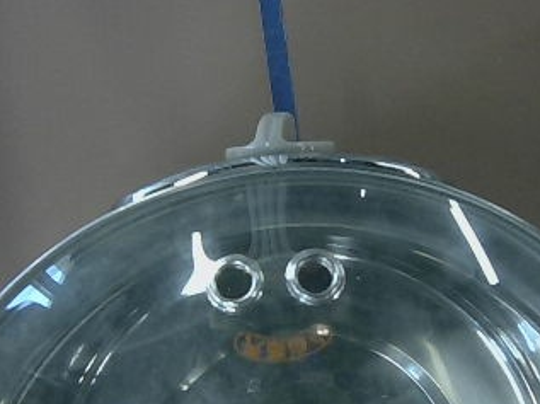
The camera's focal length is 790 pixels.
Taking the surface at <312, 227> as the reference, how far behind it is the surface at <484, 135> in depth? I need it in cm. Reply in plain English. Around 11.5cm, I think.
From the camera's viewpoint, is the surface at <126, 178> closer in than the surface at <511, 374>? No
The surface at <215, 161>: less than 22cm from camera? No
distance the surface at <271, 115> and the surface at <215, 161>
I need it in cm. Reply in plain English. Close to 3.3cm.
